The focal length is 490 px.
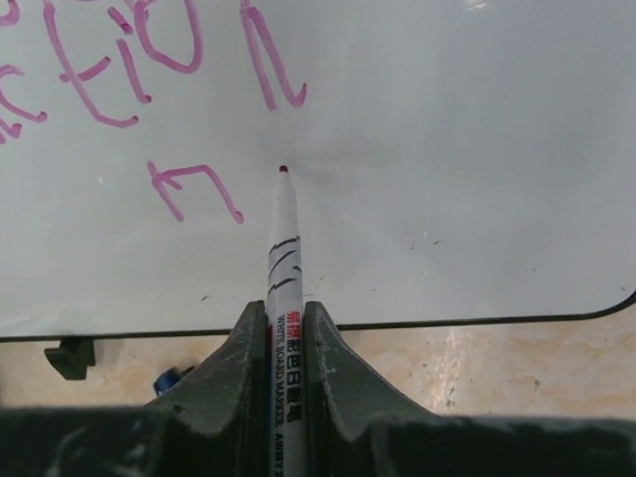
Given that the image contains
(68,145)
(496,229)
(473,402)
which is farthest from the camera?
(473,402)

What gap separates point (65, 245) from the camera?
0.220 meters

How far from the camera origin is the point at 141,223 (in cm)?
20.6

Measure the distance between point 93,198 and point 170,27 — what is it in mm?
86

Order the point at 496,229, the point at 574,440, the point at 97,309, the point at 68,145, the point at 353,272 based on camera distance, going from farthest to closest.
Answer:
1. the point at 97,309
2. the point at 353,272
3. the point at 496,229
4. the point at 68,145
5. the point at 574,440

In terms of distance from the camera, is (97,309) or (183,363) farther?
(183,363)

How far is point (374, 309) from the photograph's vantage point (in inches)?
10.26

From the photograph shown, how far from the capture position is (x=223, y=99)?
0.516 feet

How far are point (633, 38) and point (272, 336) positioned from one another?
0.430 feet

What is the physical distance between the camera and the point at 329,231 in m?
0.210

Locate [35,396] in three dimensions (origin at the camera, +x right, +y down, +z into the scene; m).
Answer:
(-0.187, 0.105, 0.315)

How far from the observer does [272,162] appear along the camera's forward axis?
0.588 ft

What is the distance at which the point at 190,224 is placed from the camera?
0.678 ft

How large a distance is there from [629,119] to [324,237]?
118 mm

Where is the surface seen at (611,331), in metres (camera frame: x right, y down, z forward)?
(0.169, 0.053, 0.285)

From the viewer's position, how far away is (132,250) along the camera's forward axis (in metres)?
0.221

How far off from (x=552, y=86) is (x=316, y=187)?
8.6cm

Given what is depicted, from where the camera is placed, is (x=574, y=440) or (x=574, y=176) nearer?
(x=574, y=440)

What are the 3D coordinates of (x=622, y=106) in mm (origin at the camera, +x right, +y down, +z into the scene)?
(98, -42, 159)

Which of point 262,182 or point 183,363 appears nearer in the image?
point 262,182

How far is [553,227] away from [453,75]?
92mm

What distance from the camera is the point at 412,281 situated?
0.786 feet
